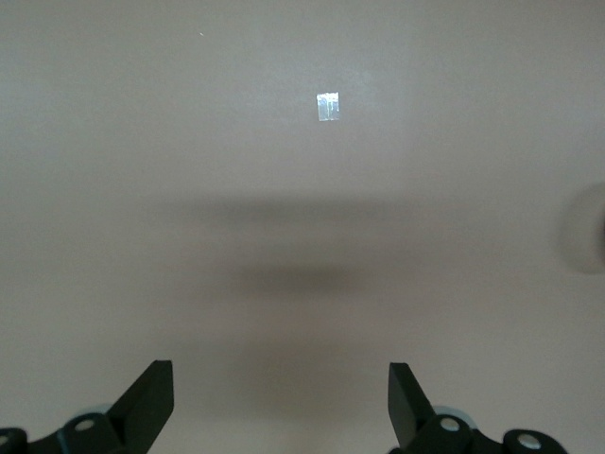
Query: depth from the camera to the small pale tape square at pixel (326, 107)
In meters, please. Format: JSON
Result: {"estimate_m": 0.418}
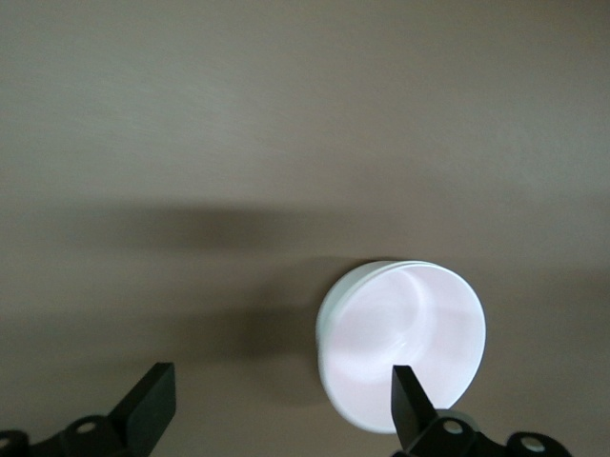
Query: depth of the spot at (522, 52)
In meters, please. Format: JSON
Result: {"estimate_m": 0.281}
